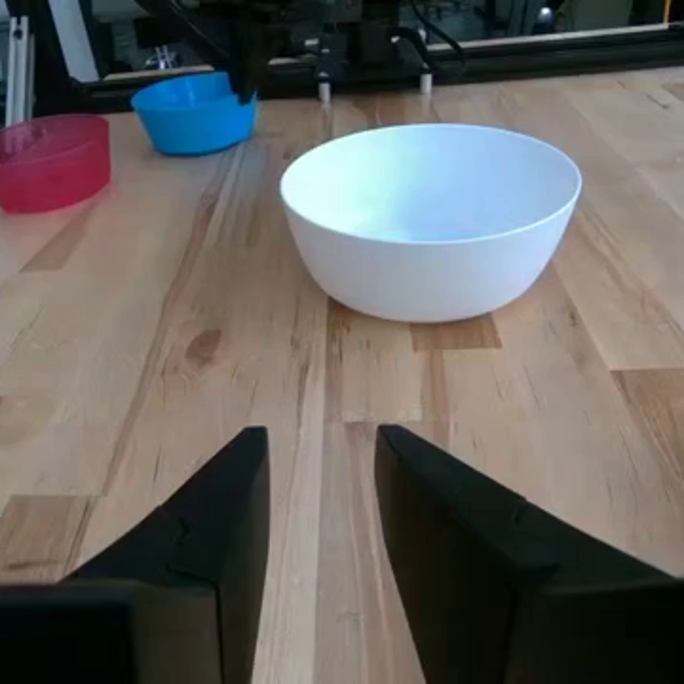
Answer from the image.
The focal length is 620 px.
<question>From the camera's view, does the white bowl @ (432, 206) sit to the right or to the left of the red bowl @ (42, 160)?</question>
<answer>Right.</answer>
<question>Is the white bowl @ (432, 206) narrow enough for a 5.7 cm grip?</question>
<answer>No.</answer>
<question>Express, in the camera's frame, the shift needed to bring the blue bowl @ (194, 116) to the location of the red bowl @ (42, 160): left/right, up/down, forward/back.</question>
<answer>11.2 cm to the left; 5.4 cm down; 5.6 cm back.</answer>
